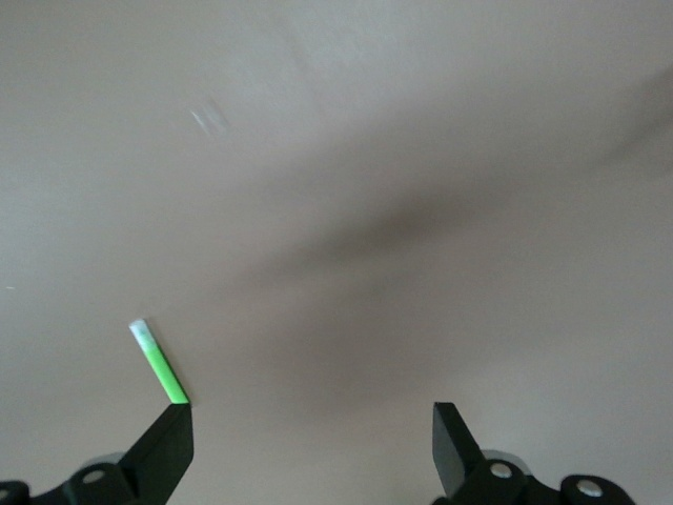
my fingertips and the green pen at (158,363): how far apart, in m?
0.373
